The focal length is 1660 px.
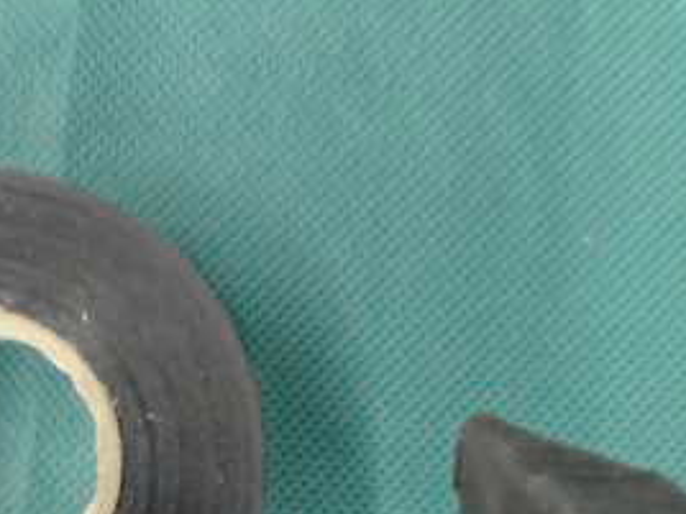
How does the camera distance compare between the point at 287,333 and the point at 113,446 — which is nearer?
the point at 113,446

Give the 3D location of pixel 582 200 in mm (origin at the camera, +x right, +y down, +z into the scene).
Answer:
(31, -7, 218)

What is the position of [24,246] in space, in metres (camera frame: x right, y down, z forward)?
(-0.038, -0.001, 0.196)

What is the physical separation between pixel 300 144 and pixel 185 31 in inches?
0.84

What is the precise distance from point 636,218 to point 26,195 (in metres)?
0.08

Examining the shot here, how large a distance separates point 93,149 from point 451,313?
0.167 feet

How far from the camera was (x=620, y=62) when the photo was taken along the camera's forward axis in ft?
0.72

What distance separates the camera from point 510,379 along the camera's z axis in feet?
0.70

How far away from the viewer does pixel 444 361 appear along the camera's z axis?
0.21m

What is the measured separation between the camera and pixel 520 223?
0.713 ft

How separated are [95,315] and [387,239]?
0.04 meters

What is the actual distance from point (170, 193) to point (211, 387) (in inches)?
1.31

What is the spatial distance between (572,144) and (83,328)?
2.71 inches

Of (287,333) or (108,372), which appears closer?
(108,372)

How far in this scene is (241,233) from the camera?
0.22m

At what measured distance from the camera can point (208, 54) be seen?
0.721 feet

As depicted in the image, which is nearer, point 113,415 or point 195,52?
point 113,415

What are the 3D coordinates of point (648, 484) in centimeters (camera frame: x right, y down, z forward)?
(2.3, 1.7, 12.7)

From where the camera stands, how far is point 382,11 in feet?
0.72

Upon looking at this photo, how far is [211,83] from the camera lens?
0.22m

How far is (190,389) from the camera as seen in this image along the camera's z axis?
194 millimetres
